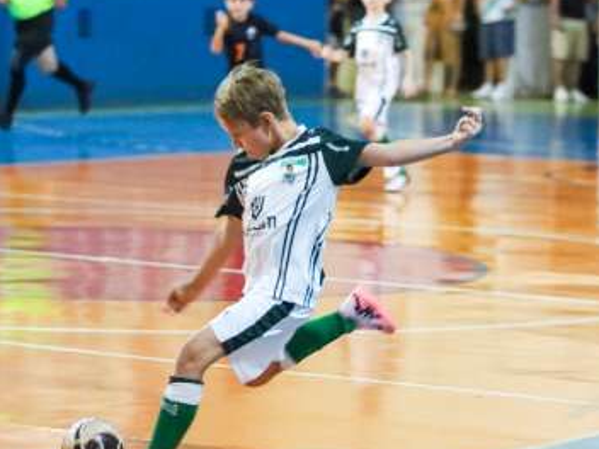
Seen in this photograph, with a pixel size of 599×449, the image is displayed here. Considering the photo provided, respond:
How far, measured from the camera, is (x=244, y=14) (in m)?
23.1

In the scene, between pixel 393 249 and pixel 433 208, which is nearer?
pixel 393 249

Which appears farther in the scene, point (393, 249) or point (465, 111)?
point (393, 249)

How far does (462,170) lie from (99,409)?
13711 mm

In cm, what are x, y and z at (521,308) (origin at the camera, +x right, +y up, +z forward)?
(136, -52, 1455)

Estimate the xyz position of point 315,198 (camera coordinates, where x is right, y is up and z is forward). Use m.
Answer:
(0.06, 0.10, 9.38)

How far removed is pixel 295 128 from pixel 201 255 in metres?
7.73

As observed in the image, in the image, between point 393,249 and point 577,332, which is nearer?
point 577,332

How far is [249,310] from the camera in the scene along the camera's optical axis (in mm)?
9299

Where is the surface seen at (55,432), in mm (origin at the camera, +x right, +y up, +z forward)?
(-1067, -911, 10393)

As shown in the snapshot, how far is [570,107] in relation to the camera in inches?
1389

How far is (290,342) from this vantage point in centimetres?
975

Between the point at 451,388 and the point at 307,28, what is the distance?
25030mm

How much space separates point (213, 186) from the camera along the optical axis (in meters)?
22.3

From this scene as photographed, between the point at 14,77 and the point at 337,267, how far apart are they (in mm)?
12784

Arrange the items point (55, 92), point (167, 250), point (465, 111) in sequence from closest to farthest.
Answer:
1. point (465, 111)
2. point (167, 250)
3. point (55, 92)

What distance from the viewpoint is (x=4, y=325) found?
44.5 feet

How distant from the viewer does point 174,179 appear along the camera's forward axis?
22950 millimetres

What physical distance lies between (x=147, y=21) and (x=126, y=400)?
22.7m

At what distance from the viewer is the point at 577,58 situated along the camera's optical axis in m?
36.7

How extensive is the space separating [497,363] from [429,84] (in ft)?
85.0

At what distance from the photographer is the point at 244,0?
22.9 m

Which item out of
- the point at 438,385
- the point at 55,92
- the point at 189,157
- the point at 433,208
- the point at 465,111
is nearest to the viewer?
the point at 465,111
